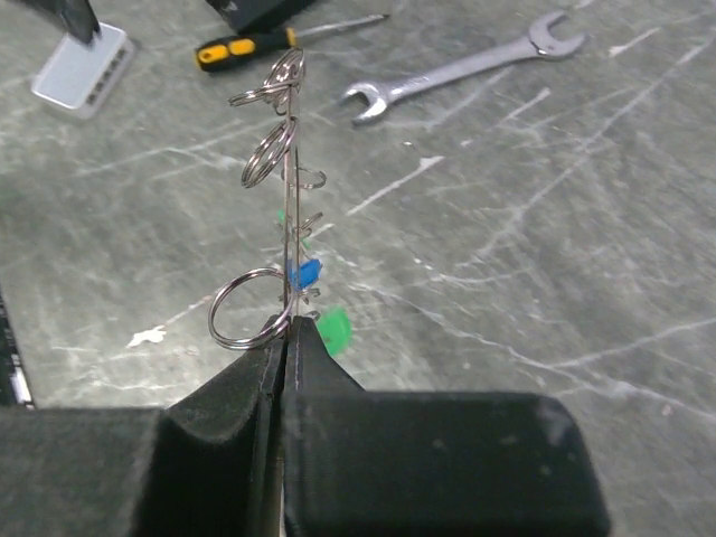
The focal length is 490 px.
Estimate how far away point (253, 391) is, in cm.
8.6
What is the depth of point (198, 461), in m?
0.044
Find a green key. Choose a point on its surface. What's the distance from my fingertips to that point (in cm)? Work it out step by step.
Where the fingertips would meet: at (293, 327), depth: about 14.9 cm
Green key: at (335, 330), depth: about 40.4 cm
Ahead = object depth - fingertip depth = 40.4 - 14.9 = 25.5 cm
Right of the fingertips: about 2.5 cm
Down from the fingertips: about 3.5 cm
Straight-line distance = sqrt(ahead^2 + right^2 + down^2) = sqrt(25.5^2 + 2.5^2 + 3.5^2) = 25.9 cm
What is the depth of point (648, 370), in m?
0.354
